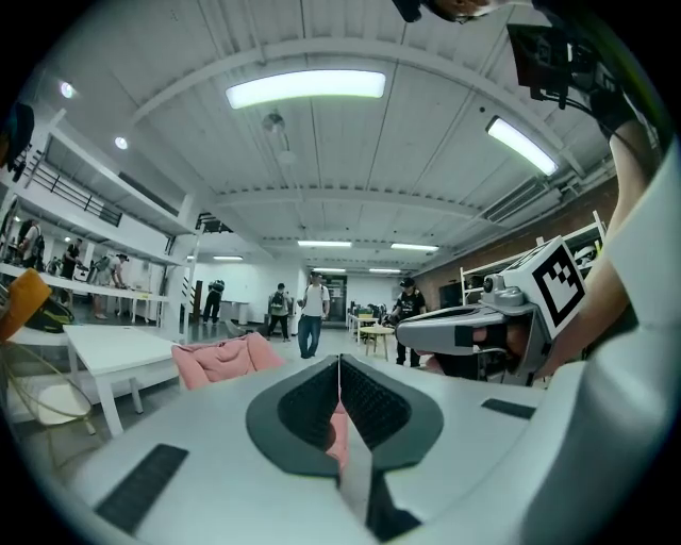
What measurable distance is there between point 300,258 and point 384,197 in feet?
11.255

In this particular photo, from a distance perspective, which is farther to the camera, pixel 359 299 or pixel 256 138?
pixel 359 299

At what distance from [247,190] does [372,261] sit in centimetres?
408.7

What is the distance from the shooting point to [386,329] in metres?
2.491

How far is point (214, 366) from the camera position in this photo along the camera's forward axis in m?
0.576

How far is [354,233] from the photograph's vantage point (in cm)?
407.1

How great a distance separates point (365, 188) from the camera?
245.0cm

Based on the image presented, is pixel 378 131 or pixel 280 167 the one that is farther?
pixel 280 167

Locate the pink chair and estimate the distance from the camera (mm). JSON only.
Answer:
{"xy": [226, 359], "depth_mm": 669}

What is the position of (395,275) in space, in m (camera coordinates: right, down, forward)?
(1.970, 0.055, 5.386)

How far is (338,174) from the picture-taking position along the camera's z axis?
2.163m

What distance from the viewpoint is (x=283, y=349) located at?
11.723 feet

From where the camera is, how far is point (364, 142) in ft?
5.273

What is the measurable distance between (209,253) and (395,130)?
6.461 meters

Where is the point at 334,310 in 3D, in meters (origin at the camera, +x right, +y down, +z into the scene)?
(-0.144, 1.258, 5.363)

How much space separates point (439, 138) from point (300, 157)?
1.791 m

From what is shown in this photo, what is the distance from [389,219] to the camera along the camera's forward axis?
332.6cm

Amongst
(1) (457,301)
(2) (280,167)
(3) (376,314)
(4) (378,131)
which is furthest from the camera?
(3) (376,314)
